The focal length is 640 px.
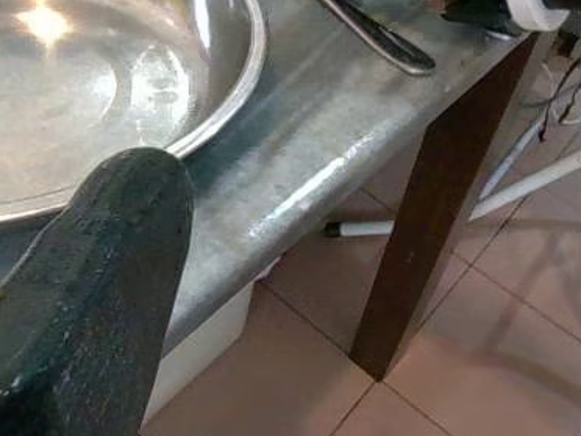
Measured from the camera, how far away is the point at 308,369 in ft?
2.918

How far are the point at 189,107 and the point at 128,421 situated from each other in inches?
6.17

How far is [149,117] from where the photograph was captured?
0.224 meters

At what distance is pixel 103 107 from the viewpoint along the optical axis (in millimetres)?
227

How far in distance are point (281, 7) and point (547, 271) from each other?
0.877 meters

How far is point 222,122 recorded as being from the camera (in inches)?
7.60

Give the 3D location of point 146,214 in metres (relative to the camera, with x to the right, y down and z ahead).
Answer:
(-0.018, -0.001, 0.081)

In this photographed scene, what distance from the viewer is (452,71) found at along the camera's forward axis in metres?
0.257

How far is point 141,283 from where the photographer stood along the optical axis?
0.266 ft

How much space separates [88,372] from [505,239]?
105.4 cm

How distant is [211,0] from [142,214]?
0.176 meters

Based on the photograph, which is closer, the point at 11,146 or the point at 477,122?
the point at 11,146

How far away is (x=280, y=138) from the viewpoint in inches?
8.92

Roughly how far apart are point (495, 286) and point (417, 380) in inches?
8.26

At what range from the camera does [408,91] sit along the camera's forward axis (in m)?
0.247

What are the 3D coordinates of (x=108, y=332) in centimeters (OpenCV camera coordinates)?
(-1.9, 1.2, 7.0)

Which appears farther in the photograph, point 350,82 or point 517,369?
point 517,369

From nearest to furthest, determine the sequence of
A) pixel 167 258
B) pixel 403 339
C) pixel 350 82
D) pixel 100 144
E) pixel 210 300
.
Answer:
pixel 167 258 < pixel 210 300 < pixel 100 144 < pixel 350 82 < pixel 403 339

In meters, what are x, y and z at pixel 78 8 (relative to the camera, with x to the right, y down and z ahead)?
(-0.082, -0.082, 0.250)

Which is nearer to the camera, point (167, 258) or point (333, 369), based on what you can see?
point (167, 258)

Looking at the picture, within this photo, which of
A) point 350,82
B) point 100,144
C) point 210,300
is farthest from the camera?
point 350,82

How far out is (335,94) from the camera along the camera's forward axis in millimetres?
243
